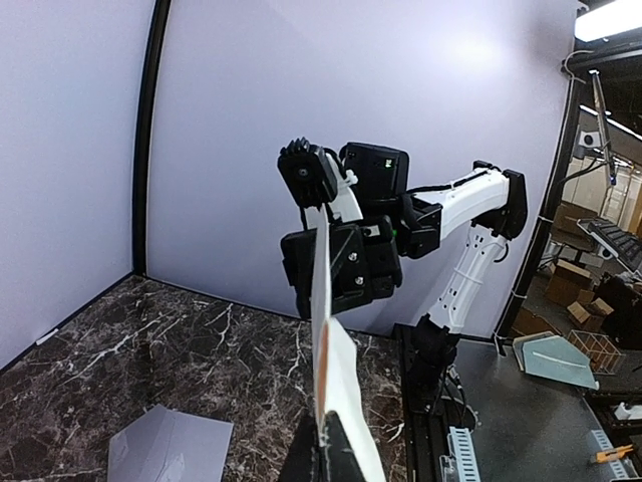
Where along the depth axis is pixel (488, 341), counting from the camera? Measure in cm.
81.6 centimetres

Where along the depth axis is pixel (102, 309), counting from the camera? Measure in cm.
66.8 centimetres

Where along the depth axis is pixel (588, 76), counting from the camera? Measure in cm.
53.6 centimetres

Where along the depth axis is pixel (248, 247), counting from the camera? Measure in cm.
84.8 centimetres

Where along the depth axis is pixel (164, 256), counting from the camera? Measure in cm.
90.4 centimetres

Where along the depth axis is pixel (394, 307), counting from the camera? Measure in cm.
84.6 centimetres

